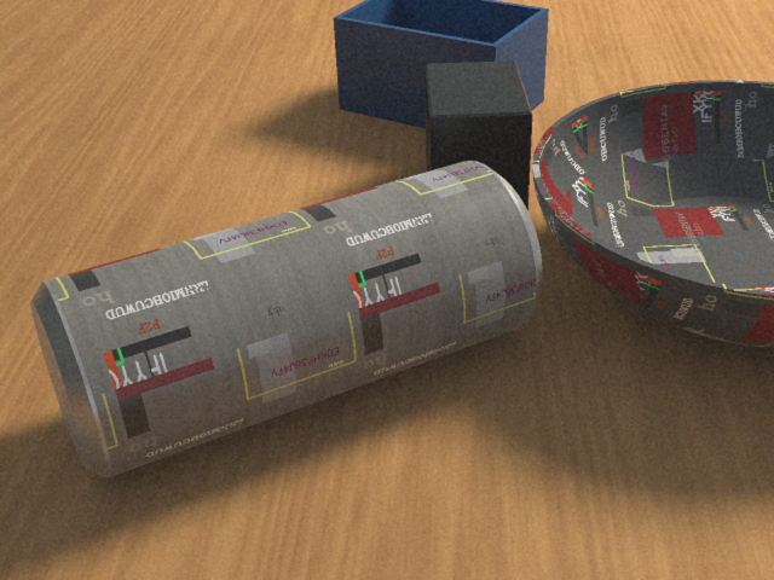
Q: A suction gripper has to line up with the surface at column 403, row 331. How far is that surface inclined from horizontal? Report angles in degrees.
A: 88°
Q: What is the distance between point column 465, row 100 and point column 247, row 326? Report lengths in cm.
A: 14.7 centimetres
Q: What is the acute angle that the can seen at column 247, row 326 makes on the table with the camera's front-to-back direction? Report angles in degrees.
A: 63°
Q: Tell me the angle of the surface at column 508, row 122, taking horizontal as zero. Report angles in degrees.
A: 90°
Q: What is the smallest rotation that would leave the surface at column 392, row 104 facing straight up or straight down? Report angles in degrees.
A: 90°
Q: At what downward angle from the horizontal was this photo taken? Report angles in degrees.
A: 34°
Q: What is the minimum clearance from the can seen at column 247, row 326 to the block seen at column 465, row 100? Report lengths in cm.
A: 3.8 centimetres
